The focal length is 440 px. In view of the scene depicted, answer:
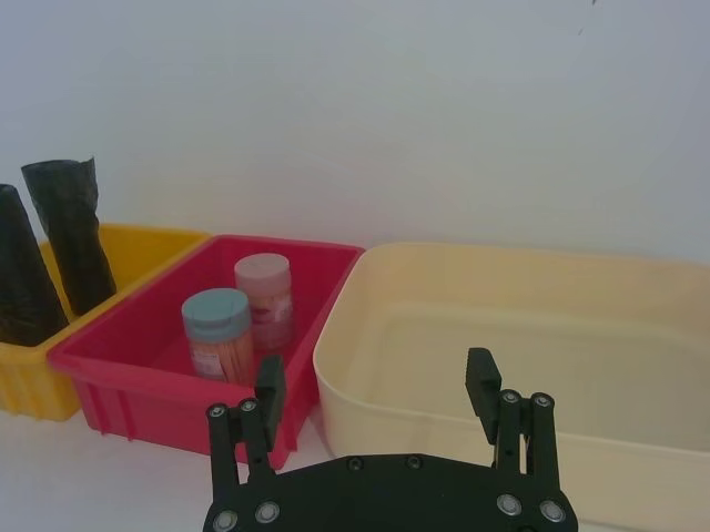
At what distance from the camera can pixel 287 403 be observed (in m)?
0.281

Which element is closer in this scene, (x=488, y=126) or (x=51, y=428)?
(x=51, y=428)

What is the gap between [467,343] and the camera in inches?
16.94

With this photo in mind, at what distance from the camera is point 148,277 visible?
408 millimetres

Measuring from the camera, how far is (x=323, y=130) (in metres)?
0.507

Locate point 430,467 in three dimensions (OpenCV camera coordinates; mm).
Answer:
(19, 51, 111)

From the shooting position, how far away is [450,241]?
53.0cm

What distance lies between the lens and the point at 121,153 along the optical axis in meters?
0.569

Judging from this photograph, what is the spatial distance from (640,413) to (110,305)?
439mm

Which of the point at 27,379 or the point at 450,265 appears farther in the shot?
the point at 450,265

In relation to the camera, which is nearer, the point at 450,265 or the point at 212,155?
the point at 450,265

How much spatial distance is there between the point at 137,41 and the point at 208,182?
0.177 metres

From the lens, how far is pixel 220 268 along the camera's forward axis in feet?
1.647

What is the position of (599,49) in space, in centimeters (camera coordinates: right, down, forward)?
(24.0, -21.3, 42.6)

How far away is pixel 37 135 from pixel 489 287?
61.7 centimetres

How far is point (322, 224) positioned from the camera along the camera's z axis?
55.6 cm

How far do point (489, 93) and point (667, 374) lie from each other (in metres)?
0.318

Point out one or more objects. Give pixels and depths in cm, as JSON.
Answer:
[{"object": "cream tub", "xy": [621, 334], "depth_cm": 43.8}]
